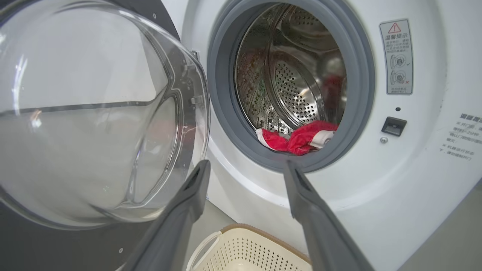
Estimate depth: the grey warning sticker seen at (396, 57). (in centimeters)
21 cm
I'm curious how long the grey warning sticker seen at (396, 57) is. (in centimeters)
8 cm
